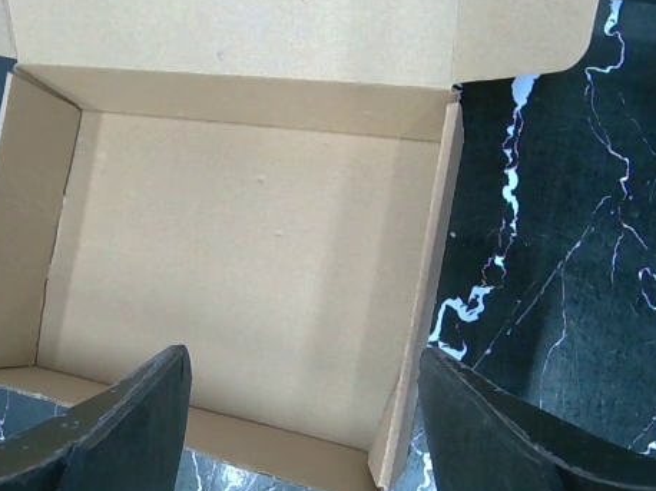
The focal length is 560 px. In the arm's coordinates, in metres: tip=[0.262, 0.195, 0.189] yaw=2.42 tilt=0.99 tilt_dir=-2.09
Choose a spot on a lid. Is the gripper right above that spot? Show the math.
Lid: pixel (420, 12)
Spot straight below the gripper: (399, 348)
Error right in the image ≈ 0.024 m
Error up in the image ≈ 0.149 m
Image right, in the arm's axes = (cos(yaw), sin(yaw)) = (cos(2.42), sin(2.42)) = (-0.751, 0.661)
Image up, in the arm's axes = (-sin(yaw), cos(yaw)) = (-0.661, -0.751)
Move = error right · image right + error up · image up = 0.024 · (-0.751, 0.661) + 0.149 · (-0.661, -0.751) = (-0.117, -0.096) m
New position = tip + move = (0.262, 0.195) + (-0.117, -0.096) = (0.145, 0.099) m
Length of the move = √((-0.117)² + (-0.096)²) = 0.151 m
Lined up (within 0.02 m)? 0.151 ≥ 0.02, so no
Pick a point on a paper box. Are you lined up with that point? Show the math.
Paper box: pixel (222, 179)
Spot straight below the gripper: (399, 348)
Error right in the image ≈ -0.107 m
Error up in the image ≈ 0.105 m
Image right, in the arm's axes = (cos(yaw), sin(yaw)) = (cos(2.42), sin(2.42)) = (-0.751, 0.661)
Image up, in the arm's axes = (-sin(yaw), cos(yaw)) = (-0.661, -0.751)
Move = error right · image right + error up · image up = -0.107 · (-0.751, 0.661) + 0.105 · (-0.661, -0.751) = (0.011, -0.150) m
New position = tip + move = (0.262, 0.195) + (0.011, -0.150) = (0.273, 0.045) m
Length of the move = √(0.011² + (-0.150)²) = 0.150 m
Lined up (within 0.02 m)? 0.150 ≥ 0.02, so no
